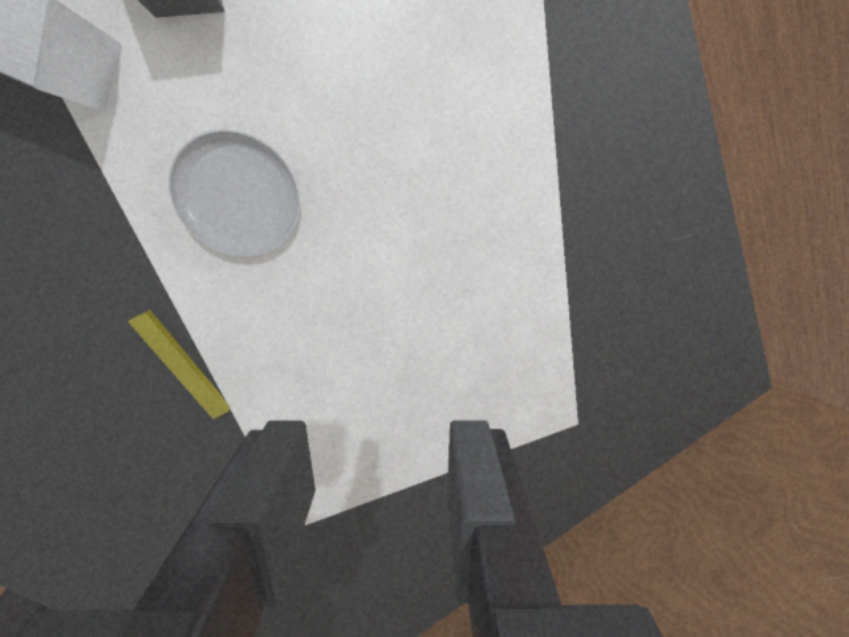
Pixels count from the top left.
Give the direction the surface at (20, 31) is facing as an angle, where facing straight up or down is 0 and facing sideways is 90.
0 deg.
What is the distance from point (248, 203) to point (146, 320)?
11.1 cm.
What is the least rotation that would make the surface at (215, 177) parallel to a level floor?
0 deg.
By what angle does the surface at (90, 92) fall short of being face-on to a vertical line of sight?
90 deg.
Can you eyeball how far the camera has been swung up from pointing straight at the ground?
24 deg.
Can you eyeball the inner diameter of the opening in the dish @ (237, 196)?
7.7 cm.
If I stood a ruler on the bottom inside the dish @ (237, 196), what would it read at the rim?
1.0 cm.
